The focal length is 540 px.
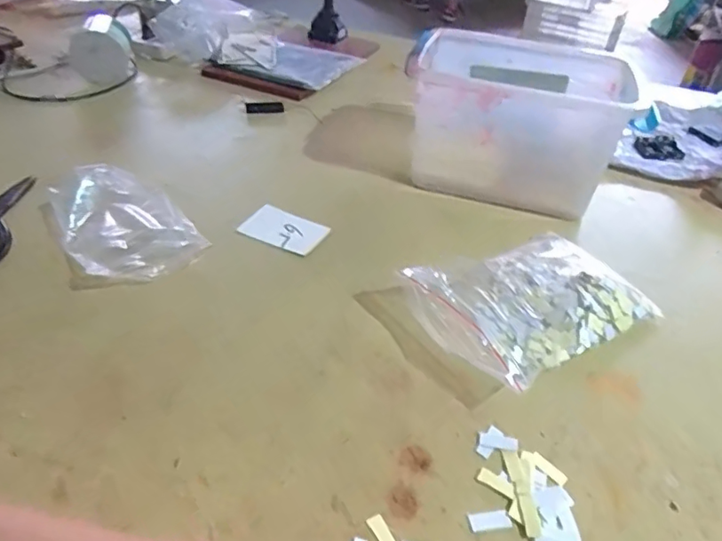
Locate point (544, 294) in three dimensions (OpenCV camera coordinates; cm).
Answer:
(17.5, 2.2, 51.3)

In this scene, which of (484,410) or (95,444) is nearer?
(95,444)

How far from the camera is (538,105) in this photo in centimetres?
58.5

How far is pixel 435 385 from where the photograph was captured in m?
0.467

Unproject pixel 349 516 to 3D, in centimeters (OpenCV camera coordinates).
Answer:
(-0.8, 16.8, 37.4)

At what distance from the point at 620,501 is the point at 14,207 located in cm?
65.1

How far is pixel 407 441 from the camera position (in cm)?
42.1

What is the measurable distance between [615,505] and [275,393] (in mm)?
263

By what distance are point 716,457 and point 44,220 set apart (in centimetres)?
66.7

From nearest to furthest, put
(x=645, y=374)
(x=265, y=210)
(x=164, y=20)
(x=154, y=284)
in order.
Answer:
(x=645, y=374)
(x=154, y=284)
(x=265, y=210)
(x=164, y=20)

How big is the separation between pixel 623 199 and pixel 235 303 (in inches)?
20.87

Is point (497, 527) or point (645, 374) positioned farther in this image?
point (645, 374)

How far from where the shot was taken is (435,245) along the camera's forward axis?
0.613 meters

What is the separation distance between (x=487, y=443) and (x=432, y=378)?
2.91 inches

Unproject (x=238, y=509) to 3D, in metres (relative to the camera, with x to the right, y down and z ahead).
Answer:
(-0.085, 0.165, 0.378)

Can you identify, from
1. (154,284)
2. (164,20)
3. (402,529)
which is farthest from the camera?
(164,20)

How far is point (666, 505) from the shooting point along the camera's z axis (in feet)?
1.292

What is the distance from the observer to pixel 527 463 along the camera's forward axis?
0.408 meters

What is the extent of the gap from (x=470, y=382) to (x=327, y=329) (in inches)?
5.42

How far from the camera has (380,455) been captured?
0.410 meters

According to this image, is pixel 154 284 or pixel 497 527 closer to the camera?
pixel 497 527

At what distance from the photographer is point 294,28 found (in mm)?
1215

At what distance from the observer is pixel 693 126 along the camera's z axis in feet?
2.864
